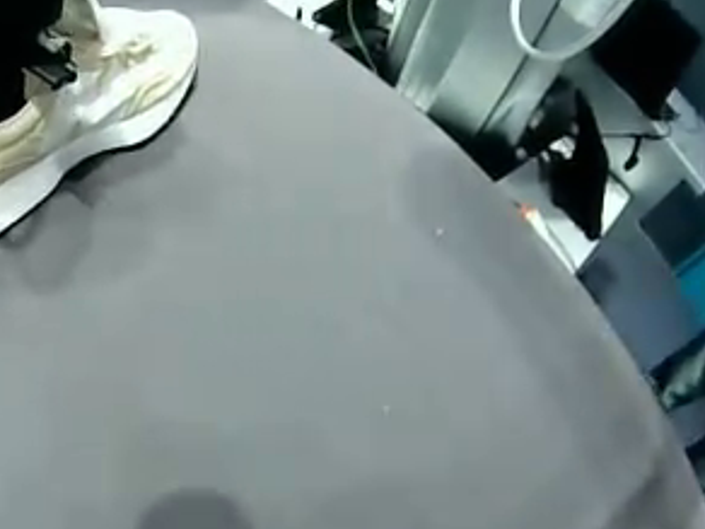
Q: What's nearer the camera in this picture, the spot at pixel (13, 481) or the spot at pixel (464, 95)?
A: the spot at pixel (13, 481)
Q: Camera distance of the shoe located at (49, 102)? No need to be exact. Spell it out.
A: twenty-eight centimetres
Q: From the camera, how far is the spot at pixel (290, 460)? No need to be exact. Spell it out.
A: twenty-nine centimetres
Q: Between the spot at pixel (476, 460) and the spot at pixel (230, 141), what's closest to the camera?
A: the spot at pixel (476, 460)
